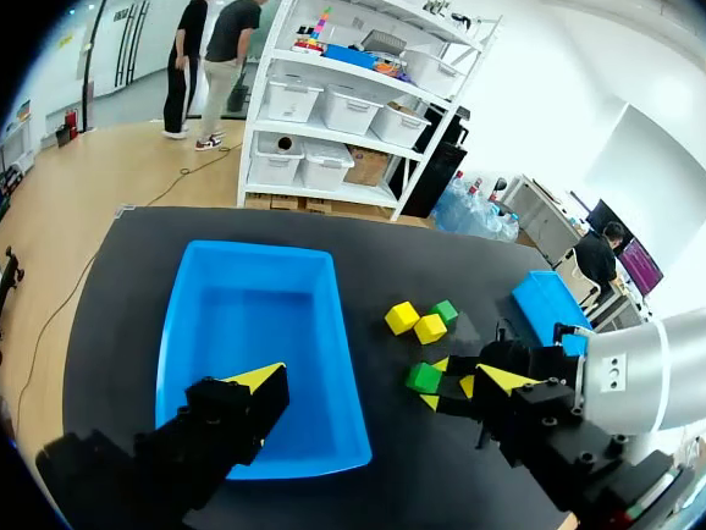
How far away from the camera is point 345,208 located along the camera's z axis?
1758 mm

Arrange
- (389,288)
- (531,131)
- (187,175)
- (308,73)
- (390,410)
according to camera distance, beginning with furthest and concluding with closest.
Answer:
(531,131), (187,175), (308,73), (389,288), (390,410)

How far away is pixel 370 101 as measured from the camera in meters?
1.217

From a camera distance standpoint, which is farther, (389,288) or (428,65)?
(428,65)

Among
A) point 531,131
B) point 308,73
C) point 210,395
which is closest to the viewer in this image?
point 210,395

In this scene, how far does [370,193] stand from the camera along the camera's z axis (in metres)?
1.759

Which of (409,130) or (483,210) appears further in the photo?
(483,210)

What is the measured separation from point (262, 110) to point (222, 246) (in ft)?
4.336

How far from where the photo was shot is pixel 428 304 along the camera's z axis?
1.291 ft

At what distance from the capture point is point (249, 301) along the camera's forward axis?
0.300 meters

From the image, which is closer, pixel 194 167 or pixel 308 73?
pixel 308 73

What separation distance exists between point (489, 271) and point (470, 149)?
2033mm

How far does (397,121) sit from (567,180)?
2745 mm

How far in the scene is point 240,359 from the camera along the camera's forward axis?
0.247 m

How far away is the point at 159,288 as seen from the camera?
10.22 inches

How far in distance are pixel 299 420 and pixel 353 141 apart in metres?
1.411

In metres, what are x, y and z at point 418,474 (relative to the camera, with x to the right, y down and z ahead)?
(0.065, 0.230, 0.207)

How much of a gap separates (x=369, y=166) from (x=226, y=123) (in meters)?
1.810

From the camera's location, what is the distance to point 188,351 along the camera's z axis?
0.727 ft

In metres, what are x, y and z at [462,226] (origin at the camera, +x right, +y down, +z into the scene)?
(0.805, -0.292, 1.775)

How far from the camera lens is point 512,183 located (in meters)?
2.387

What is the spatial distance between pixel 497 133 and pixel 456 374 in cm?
250.0

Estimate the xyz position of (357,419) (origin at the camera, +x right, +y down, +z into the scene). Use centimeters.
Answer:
(0.1, 12.4, 18.1)
